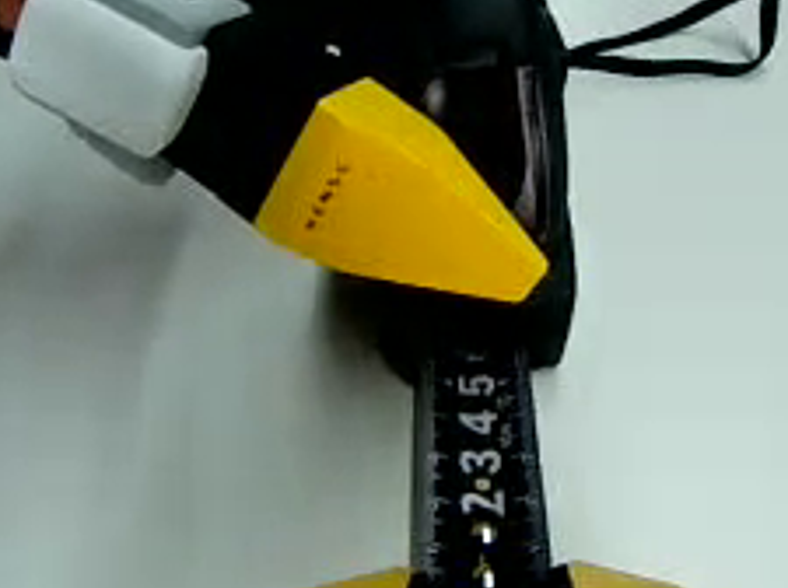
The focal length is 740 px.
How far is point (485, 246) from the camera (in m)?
0.12
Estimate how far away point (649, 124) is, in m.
0.24
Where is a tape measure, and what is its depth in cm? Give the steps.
Location: (478, 491)
Opposite edges: (415, 491), (541, 491)
Span in pixels = 541 - 415 = 126 px
Actual span ≈ 2.2 cm
Distance from the camera = focal length · actual span / span in pixels = 740 · 2.2 / 126 = 12.9 cm
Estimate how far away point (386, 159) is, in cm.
11.4
